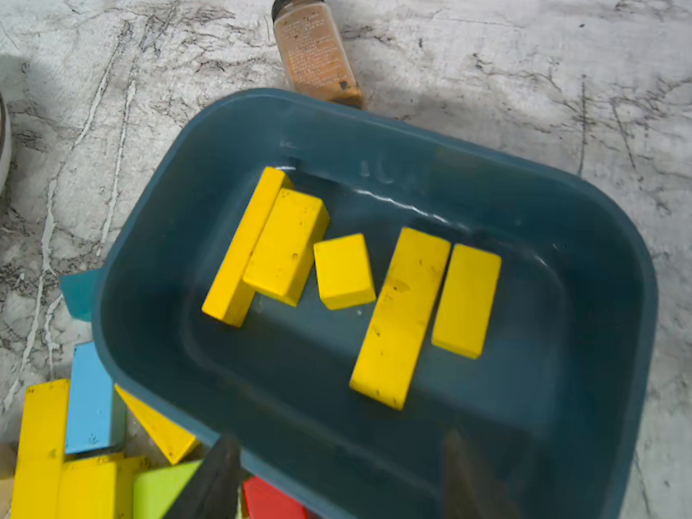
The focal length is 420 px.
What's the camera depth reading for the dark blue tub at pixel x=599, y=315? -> about 20.3 cm
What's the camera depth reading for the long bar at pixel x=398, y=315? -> about 23.5 cm
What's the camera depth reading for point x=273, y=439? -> about 21.3 cm
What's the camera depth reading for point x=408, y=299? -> about 23.6 cm
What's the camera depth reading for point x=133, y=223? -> about 22.1 cm
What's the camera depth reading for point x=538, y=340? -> about 23.5 cm
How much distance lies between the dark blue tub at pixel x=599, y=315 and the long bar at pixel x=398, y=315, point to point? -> about 9.7 cm
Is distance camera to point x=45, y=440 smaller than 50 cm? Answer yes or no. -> yes
